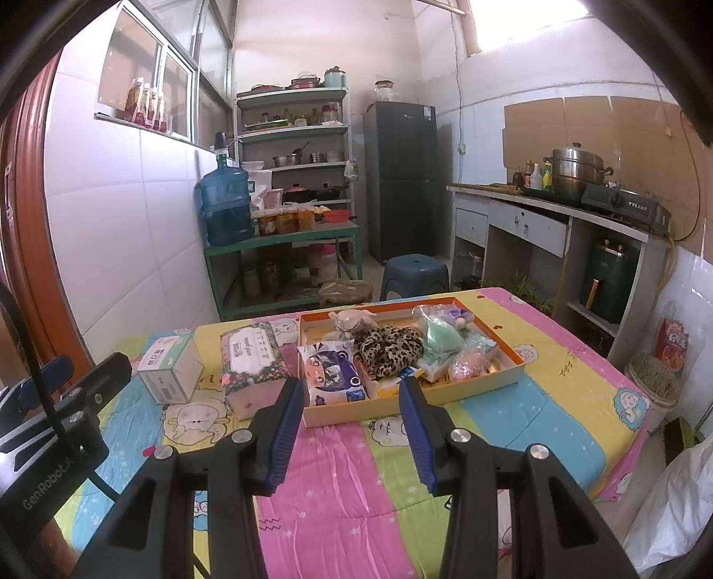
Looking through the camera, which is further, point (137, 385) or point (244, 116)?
point (244, 116)

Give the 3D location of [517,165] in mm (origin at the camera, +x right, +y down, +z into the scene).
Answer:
(1106, -980, 1406)

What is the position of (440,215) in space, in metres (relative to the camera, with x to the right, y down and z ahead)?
(0.856, -0.924, 2.454)

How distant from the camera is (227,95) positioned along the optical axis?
1.65 meters

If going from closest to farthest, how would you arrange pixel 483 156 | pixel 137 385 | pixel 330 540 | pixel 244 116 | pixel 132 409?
pixel 330 540 < pixel 132 409 < pixel 137 385 < pixel 483 156 < pixel 244 116

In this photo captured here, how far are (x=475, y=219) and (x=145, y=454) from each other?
5.131 ft

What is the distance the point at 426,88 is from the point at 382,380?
3.13 metres

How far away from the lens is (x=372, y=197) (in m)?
2.38

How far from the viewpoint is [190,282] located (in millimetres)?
1031

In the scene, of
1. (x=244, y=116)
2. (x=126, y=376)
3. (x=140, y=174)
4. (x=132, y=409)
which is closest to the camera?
(x=126, y=376)

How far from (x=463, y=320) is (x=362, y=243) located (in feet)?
8.16

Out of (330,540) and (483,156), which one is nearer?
(330,540)

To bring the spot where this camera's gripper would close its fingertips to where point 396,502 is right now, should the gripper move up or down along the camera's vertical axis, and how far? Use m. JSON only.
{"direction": "down", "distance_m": 0.141}

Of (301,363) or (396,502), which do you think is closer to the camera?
(396,502)

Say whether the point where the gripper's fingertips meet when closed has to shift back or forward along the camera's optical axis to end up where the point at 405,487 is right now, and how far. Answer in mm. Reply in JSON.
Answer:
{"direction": "forward", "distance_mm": 92}

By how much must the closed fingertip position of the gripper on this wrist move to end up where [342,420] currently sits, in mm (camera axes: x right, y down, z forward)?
(-14, 90, 167)

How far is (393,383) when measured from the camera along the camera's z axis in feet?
1.07

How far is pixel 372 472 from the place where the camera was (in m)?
0.24

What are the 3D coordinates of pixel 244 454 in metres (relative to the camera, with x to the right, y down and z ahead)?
(-0.033, 0.044, 0.070)

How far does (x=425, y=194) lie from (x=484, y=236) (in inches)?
47.07

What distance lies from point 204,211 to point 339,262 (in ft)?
3.62

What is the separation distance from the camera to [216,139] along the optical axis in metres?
1.06

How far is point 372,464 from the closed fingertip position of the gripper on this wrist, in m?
0.17

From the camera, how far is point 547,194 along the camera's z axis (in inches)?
30.08

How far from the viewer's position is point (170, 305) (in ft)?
2.68

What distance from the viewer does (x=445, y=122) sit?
6.722 feet

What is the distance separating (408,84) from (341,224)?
2.19 metres
